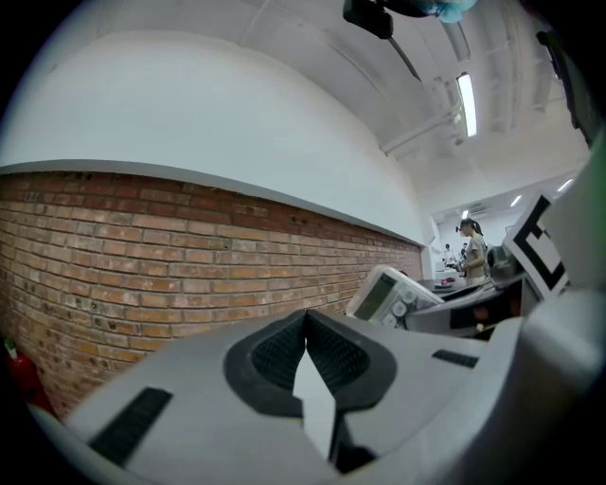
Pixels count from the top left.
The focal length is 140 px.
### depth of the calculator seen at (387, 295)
Roughly 0.159 metres.

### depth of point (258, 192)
Roughly 0.581 metres.

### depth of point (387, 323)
Roughly 0.150 metres.

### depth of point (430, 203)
Roughly 2.469 metres.

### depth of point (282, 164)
Roughly 0.628 metres.

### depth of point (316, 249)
Roughly 0.830 metres.

